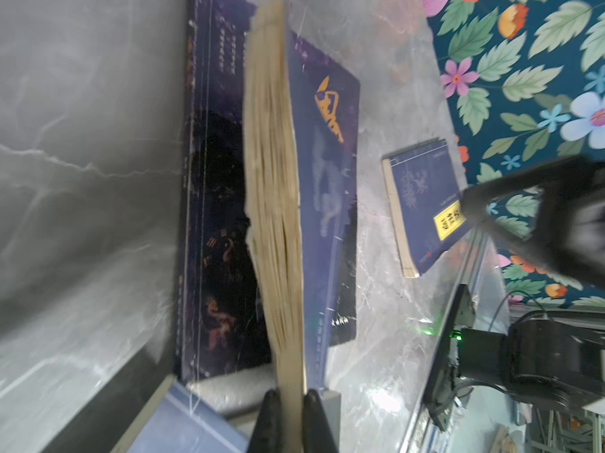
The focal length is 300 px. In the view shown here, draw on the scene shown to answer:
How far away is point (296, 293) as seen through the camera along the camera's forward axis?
0.312 feet

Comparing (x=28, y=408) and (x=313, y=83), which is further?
(x=313, y=83)

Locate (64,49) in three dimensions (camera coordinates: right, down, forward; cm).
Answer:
(-10.6, -7.4, 13.1)

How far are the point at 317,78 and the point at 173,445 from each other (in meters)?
0.228

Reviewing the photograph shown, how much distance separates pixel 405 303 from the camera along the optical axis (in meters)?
0.350

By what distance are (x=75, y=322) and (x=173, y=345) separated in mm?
47

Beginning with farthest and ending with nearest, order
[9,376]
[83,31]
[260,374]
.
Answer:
[260,374] > [83,31] > [9,376]

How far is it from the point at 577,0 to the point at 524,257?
44.0cm

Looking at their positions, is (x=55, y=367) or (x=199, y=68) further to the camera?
(x=199, y=68)

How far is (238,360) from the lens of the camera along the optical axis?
0.541 ft

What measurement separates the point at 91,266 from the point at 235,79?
12.2 centimetres

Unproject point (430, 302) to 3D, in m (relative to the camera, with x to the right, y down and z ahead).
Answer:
(0.173, 0.097, 0.401)

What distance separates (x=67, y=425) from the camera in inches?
4.77

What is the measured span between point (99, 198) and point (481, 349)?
1.484 ft

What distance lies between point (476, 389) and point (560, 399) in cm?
21.1

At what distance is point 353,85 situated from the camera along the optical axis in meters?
0.254

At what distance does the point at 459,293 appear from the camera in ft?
1.525

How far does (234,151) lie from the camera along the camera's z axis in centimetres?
17.3

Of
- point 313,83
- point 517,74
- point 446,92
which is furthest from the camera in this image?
point 446,92

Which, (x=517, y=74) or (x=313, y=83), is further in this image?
(x=517, y=74)

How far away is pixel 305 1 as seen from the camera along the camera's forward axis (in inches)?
9.92

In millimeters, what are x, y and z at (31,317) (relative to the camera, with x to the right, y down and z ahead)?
(-110, 35, 116)

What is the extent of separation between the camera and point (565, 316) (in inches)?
24.33
